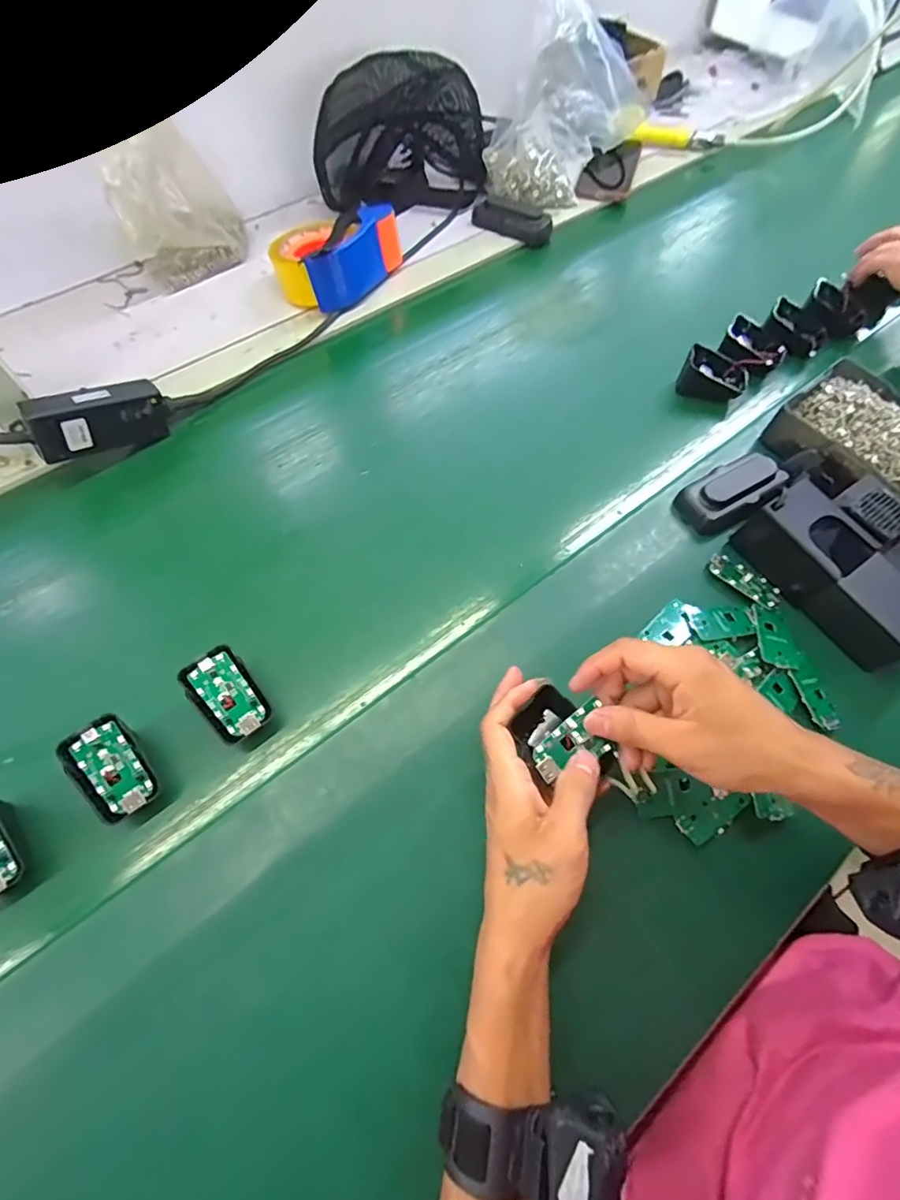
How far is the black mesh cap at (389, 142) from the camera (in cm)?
69.1
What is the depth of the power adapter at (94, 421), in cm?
50.3
